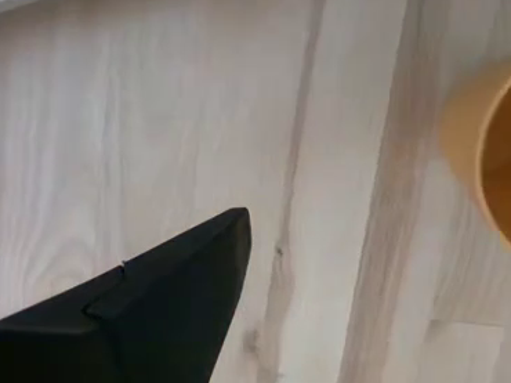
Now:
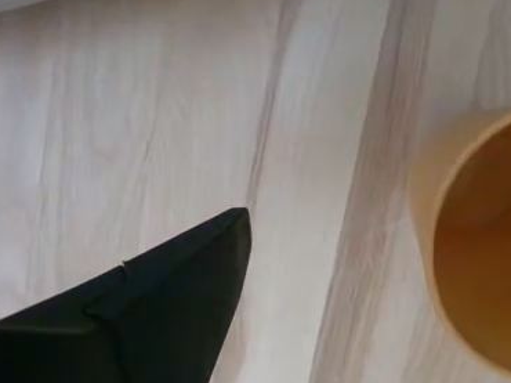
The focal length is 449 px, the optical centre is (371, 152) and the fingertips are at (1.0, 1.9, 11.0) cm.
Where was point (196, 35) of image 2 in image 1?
[239, 9]
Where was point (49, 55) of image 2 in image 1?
[105, 32]
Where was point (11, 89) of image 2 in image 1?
[73, 65]
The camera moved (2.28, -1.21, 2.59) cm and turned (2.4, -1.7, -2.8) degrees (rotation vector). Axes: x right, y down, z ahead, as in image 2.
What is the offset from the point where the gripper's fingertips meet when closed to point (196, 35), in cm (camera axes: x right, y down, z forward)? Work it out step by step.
In image 1: (239, 9)
Lens distortion: small
With the camera's turn undone = (239, 9) rotated by (-2.4, 1.7, 2.8) degrees = (261, 25)
Parallax in x = 261 - 196 = 65 px
Pixels from centre = 261 - 371 = -110 px
Depth = (focal length * move right - pixels from centre * move ahead) / parallax = (449 * 2.28 - (-110) * 2.59) / 65 = (1023.72 - (-284.9)) / 65 = 1308.62 / 65 = 20.1 cm
Right of the camera = (x - centre x) * depth / focal length = (196 - 371) * 20.1 / 449 = -7.8 cm
Down from the camera = (y - centre y) * depth / focal length = (35 - 152) * 20.1 / 449 = -5.2 cm
From the fingertips = (right, down, depth) - fingertips = (-7.8, -5.2, 20.1) - (1.0, 1.9, 11.0) = (-8.8, -7.1, 9.1) cm
Between the fingers? no
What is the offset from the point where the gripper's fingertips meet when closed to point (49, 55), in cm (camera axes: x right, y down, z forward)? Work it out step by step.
In image 1: (105, 32)
Lens distortion: small
With the camera's turn undone = (105, 32) rotated by (-2.4, 1.7, 2.8) degrees = (131, 42)
Parallax in x = 131 - 49 = 82 px
Pixels from centre = 131 - 371 = -240 px
Depth = (focal length * move right - pixels from centre * move ahead) / parallax = (449 * 2.28 - (-240) * 2.59) / 82 = (1023.72 - (-621.6)) / 82 = 1645.32 / 82 = 20.1 cm
Right of the camera ≈ -14.7 cm
Down from the camera ≈ -4.4 cm
From the fingertips = (right, down, depth) - fingertips = (-14.7, -4.4, 20.1) - (1.0, 1.9, 11.0) = (-15.7, -6.3, 9.1) cm
Between the fingers? no
